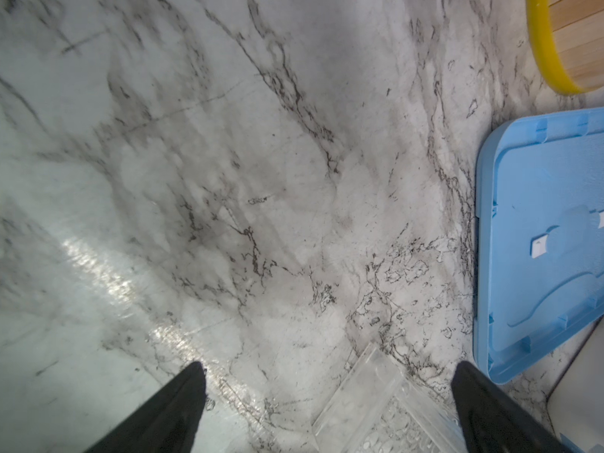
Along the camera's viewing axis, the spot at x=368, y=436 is 20.9 centimetres out.
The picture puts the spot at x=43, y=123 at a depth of 12.0 centimetres.
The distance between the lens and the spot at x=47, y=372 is 13.3 centimetres.
